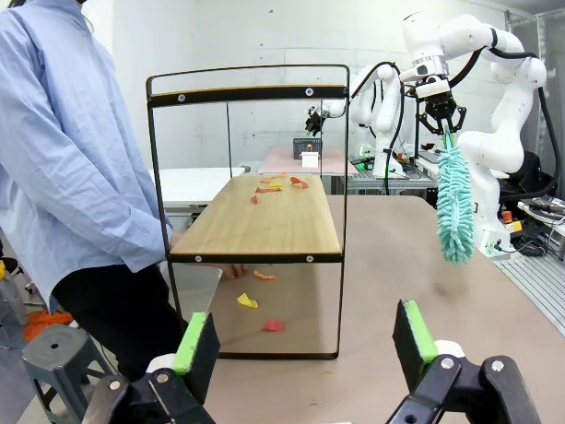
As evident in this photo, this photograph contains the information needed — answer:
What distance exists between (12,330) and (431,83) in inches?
97.40

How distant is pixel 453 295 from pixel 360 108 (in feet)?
7.87

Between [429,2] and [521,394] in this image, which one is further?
[429,2]

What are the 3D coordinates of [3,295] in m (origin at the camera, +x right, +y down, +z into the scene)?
(-1.697, 0.505, 1.471)

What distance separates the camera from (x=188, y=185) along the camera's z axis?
136.6 cm

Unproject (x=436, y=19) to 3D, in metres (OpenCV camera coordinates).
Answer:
(1.798, -2.240, 3.153)

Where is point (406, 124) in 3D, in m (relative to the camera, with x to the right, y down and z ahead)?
(1.081, -0.762, 2.723)

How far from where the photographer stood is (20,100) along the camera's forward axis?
0.34m

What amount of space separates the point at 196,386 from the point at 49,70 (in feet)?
1.76

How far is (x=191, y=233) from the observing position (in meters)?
0.43

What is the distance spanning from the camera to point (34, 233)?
44.8cm

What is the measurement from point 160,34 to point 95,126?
7.522 feet

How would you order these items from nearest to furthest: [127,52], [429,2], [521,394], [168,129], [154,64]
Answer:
[521,394] → [127,52] → [154,64] → [168,129] → [429,2]

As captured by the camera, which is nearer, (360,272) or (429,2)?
(360,272)

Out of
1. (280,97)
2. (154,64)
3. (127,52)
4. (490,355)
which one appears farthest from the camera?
(154,64)

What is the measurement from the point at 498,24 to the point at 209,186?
4.17 metres

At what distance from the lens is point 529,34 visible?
270.2 centimetres

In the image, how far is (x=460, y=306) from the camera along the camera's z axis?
514mm

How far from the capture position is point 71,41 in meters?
0.47

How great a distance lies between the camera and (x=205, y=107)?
3467mm

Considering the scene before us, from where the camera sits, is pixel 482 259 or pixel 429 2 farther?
pixel 429 2

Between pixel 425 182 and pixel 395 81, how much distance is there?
2.179 ft

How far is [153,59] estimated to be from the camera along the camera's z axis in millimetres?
2203
